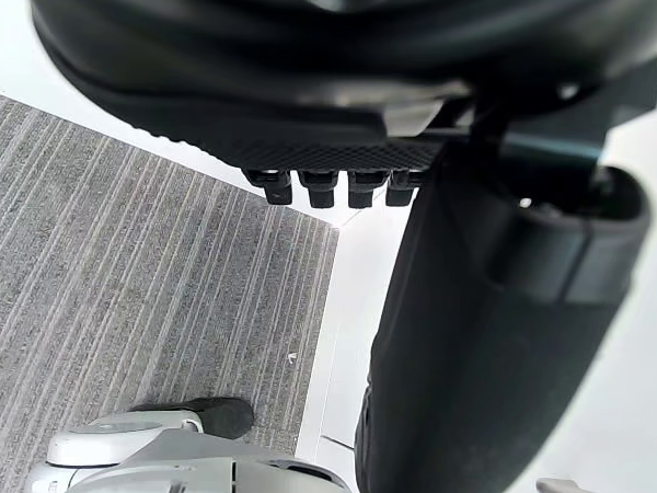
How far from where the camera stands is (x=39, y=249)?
1.794 feet

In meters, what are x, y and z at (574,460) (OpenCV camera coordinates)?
(0.155, 0.135, 0.197)

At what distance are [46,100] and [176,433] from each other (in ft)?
2.243

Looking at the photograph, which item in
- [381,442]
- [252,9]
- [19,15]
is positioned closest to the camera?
[252,9]

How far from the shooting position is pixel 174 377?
0.567m

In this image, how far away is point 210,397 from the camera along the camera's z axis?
579mm

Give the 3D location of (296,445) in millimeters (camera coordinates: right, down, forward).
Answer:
(-60, 377, 608)

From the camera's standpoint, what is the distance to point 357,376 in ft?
1.591

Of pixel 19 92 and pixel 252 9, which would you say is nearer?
pixel 252 9

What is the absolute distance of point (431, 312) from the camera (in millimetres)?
51

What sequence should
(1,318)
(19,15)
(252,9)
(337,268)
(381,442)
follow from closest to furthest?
(252,9) → (381,442) → (19,15) → (1,318) → (337,268)

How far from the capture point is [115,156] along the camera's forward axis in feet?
2.086

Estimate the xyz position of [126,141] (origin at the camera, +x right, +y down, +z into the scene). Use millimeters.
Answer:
(-388, -201, 650)

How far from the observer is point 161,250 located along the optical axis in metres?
0.618

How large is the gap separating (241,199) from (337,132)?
0.684 meters

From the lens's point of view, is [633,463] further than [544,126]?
Yes

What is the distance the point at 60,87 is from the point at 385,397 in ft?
2.346

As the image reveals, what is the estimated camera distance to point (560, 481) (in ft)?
0.646

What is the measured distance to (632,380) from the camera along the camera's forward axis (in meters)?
0.188

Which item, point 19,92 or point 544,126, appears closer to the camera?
point 544,126

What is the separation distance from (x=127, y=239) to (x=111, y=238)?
2.5 cm

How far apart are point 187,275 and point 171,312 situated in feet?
0.241

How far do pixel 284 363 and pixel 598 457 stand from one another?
0.531 m
